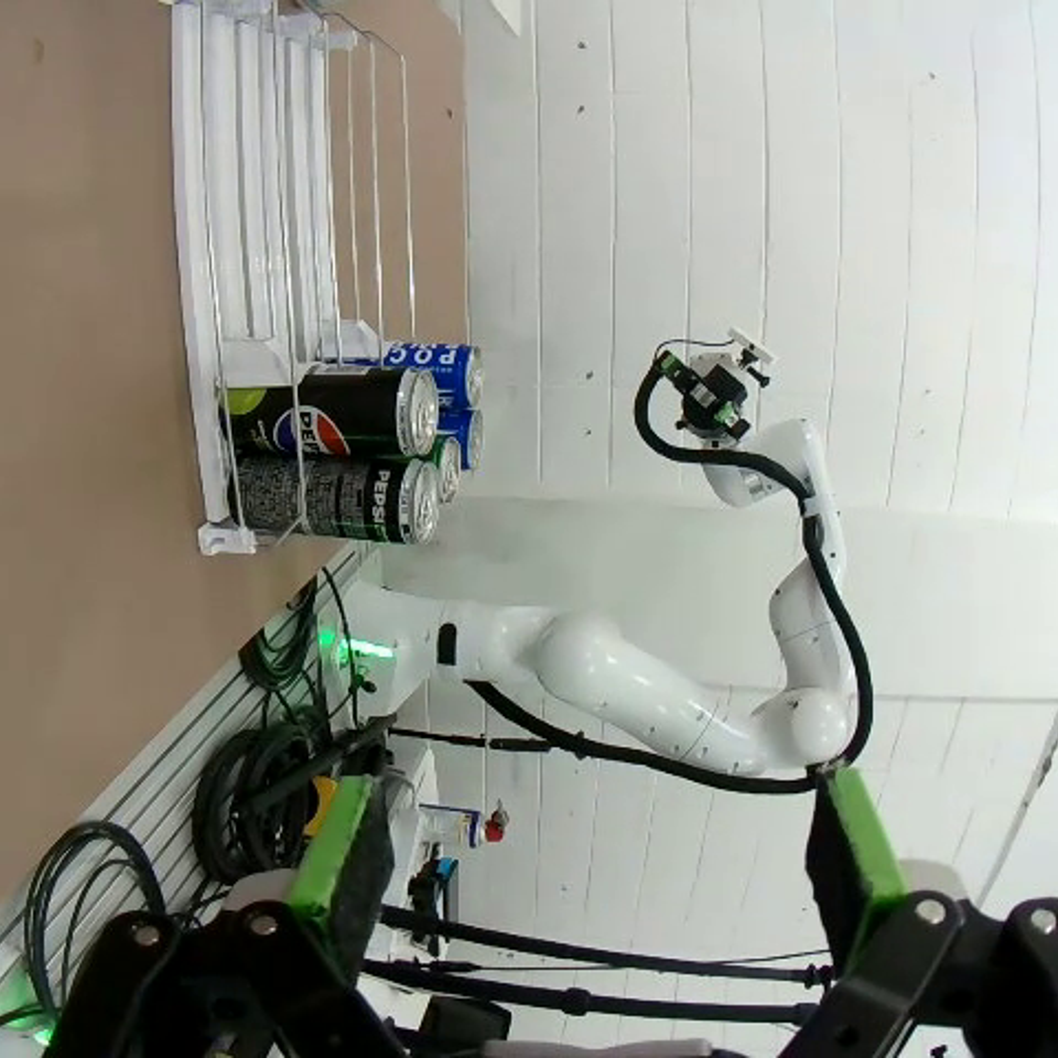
For the can at (355, 408), the width is 5.5 cm.
The estimated distance from the rack at (276, 89) to the can at (355, 408) is 27.0 cm.
The object referred to as the can at (355, 408) is roughly 13.5 cm long.
The estimated depth of the can at (355, 408) from the camera is 47.3 cm.
